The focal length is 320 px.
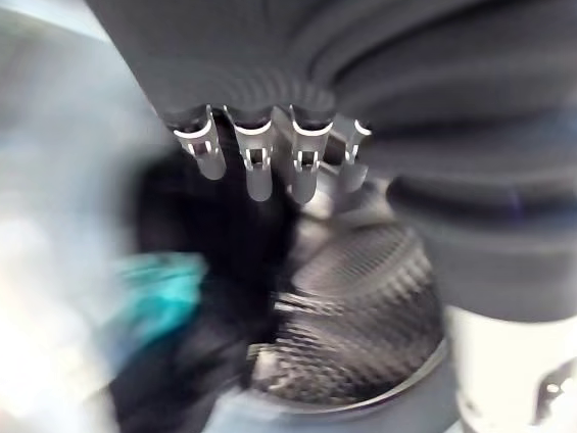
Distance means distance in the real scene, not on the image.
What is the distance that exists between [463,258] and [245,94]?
0.058m

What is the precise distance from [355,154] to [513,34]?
0.045 m

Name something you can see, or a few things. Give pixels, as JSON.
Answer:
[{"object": "black cloth", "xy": [208, 246]}, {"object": "teal cloth", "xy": [161, 288]}, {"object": "metal drum", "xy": [361, 307]}]

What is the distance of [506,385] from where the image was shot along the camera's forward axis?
7.7 centimetres

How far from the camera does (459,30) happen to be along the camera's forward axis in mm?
43

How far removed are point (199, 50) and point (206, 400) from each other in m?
0.225

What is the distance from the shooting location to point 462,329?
0.228ft

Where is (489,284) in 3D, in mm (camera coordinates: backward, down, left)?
(-65, 14, -41)

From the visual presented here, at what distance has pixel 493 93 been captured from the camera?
0.047 meters

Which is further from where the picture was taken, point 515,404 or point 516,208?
point 515,404

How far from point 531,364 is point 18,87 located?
19.9cm

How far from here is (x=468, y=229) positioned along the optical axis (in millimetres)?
65

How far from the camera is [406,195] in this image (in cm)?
6.9

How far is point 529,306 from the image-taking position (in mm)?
61

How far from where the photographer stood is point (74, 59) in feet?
0.463

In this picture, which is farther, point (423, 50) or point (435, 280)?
point (435, 280)

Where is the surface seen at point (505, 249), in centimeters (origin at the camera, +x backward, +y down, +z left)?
(-6.2, 0.7, -4.2)

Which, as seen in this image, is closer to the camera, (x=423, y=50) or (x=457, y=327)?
(x=423, y=50)
